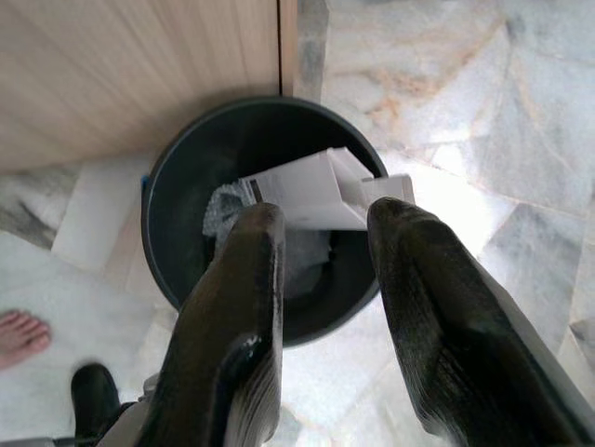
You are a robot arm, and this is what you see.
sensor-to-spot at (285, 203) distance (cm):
51.6
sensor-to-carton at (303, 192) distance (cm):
46.7
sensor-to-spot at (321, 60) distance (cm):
73.4
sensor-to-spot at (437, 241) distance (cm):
6.8
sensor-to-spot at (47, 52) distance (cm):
32.9
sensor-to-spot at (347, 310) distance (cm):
46.3
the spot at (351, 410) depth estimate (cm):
66.8
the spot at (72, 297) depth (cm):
68.2
